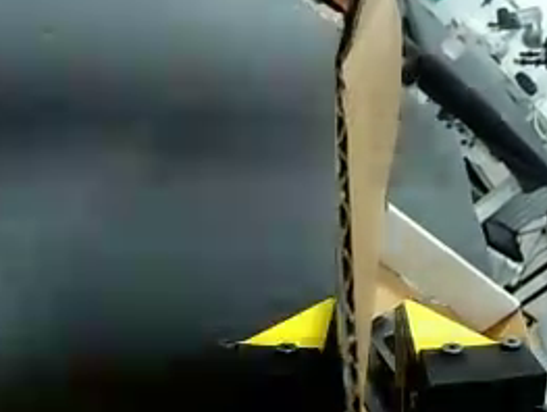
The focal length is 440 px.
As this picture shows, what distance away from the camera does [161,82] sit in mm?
277

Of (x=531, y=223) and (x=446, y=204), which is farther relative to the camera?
(x=531, y=223)

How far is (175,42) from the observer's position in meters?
0.318

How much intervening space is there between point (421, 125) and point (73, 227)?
508mm

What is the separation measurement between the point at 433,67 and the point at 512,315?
41.32 inches

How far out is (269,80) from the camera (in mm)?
377

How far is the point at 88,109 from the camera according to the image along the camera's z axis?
0.222 metres

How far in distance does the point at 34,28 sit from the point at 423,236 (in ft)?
0.921

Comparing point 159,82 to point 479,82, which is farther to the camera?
point 479,82

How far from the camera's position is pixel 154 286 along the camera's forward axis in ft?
0.607

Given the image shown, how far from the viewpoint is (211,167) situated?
257 mm

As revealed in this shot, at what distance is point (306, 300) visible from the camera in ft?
0.766

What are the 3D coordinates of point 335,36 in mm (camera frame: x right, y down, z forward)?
(86, -247, 604)

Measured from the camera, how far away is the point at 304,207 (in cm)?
28.8

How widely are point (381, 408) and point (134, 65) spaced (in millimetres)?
249

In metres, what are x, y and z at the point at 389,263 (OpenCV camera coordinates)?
(0.078, 0.040, 0.290)

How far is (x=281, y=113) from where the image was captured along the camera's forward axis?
13.85 inches

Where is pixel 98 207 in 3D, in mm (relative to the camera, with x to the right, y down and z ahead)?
(-81, 3, 191)

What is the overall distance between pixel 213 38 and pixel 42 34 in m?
0.166

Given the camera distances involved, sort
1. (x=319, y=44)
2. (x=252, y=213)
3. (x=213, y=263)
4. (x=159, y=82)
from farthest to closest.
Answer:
(x=319, y=44), (x=159, y=82), (x=252, y=213), (x=213, y=263)

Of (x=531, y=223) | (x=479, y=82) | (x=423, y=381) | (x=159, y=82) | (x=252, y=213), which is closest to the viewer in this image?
(x=423, y=381)

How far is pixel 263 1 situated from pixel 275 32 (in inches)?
3.08

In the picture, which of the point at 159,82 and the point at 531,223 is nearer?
the point at 159,82
